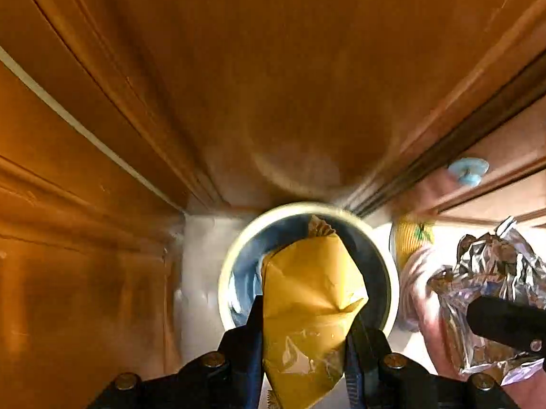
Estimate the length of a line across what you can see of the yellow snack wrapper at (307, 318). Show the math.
Physical size ≈ 3.2 cm
Opposite edges: (263, 319), (354, 317)
Apparent size = √((354 - 263)² + (319 - 317)²) = 91 px
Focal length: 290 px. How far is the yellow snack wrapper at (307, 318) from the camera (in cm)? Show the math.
Distance = focal length × physical size / apparent size = 290 × 3.2 / 91 = 10.2 cm
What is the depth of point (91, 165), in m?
0.215
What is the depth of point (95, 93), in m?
0.146
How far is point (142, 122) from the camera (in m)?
0.195
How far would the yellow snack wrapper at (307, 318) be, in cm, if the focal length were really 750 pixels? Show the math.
Distance = focal length × physical size / apparent size = 750 × 3.2 / 91 = 26.4 cm
